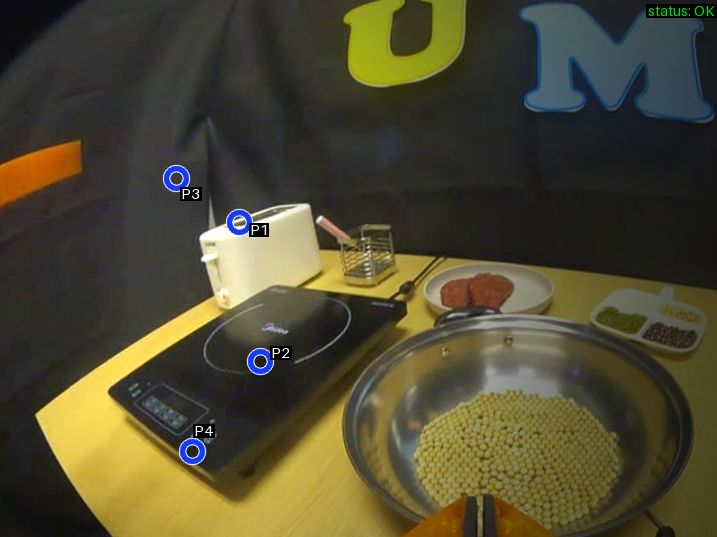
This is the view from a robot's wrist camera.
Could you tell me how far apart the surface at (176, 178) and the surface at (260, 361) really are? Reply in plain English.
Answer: Just about 35.7 in.
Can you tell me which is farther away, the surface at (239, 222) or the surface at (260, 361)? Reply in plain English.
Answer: My answer is the surface at (239, 222).
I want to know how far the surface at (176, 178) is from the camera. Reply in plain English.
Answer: Roughly 42.1 in from the viewpoint.
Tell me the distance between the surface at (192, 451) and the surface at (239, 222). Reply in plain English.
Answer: That's roughly 21.0 in.
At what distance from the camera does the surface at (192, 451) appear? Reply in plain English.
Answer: Around 11.3 in.
